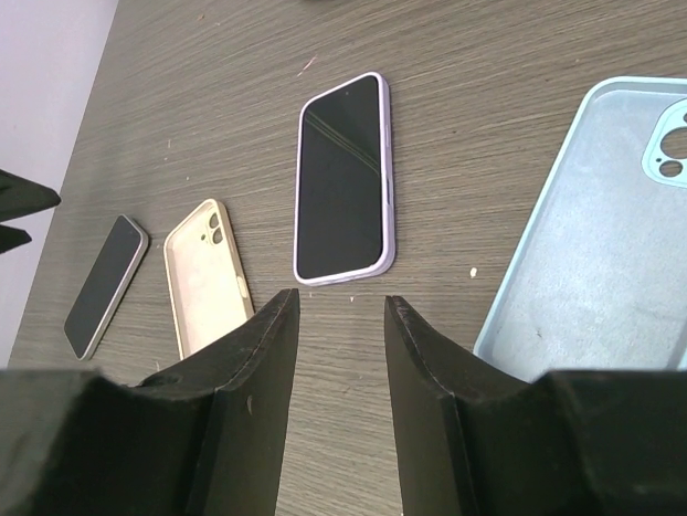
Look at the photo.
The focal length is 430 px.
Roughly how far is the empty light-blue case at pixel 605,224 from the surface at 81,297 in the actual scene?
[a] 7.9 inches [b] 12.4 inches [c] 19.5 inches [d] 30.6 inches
[c]

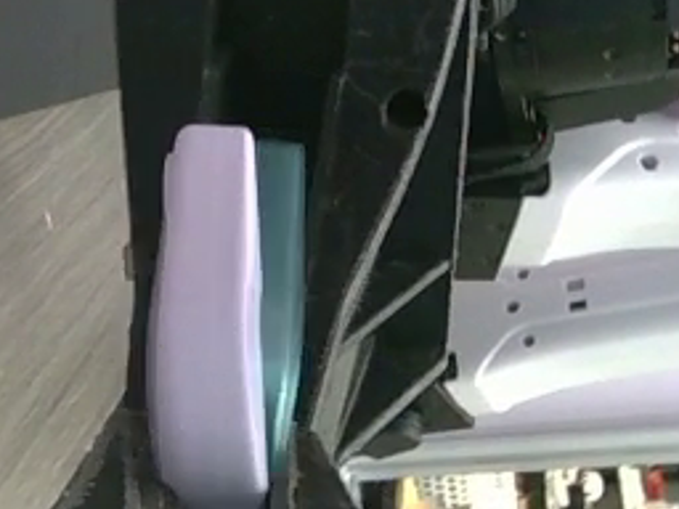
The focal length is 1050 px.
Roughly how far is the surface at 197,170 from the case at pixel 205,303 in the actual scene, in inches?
0.7 inches

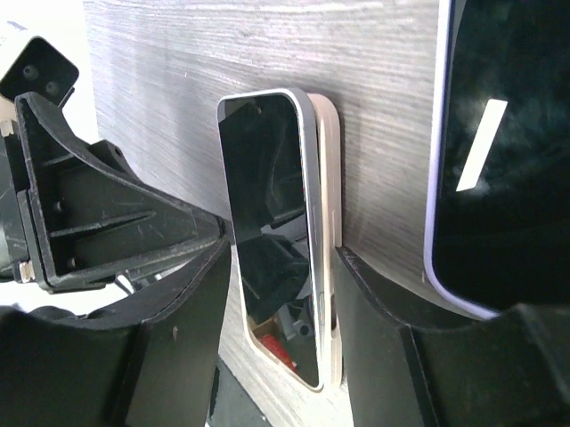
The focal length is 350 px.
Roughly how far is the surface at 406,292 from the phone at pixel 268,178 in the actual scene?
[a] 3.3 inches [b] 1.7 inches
[a]

